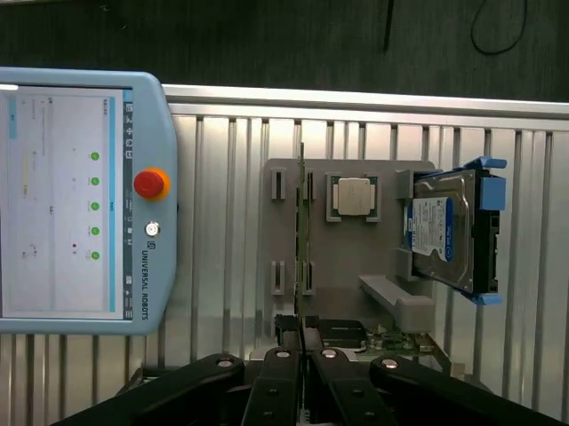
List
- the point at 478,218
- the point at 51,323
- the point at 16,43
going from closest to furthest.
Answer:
1. the point at 478,218
2. the point at 51,323
3. the point at 16,43

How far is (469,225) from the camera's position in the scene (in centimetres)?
28.4

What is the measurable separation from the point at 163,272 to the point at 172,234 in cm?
4.4

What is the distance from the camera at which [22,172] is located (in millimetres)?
386

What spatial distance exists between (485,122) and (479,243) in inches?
9.04

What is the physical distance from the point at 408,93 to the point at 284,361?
1.353m

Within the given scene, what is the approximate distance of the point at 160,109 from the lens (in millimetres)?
383

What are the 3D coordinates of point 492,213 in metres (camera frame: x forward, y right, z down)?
(0.280, 0.168, -0.003)

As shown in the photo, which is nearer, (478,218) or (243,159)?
(478,218)

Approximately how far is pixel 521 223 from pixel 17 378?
0.656 m

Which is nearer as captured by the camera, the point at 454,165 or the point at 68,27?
the point at 454,165

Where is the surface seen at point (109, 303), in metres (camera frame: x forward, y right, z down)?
(0.398, -0.199, 0.100)

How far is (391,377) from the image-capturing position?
9.5 centimetres

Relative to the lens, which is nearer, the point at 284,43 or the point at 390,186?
the point at 390,186

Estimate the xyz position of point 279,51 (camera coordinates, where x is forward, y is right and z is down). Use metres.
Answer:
(1.253, -0.015, -0.595)

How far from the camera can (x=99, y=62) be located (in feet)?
4.005

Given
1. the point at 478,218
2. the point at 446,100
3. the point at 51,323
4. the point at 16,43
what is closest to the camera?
the point at 478,218

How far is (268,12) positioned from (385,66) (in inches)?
18.37

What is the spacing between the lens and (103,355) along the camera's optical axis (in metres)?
0.429

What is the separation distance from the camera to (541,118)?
44.5cm

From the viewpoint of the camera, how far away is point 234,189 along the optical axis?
0.428m

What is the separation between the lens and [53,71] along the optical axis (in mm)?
377

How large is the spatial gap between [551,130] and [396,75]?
3.053ft
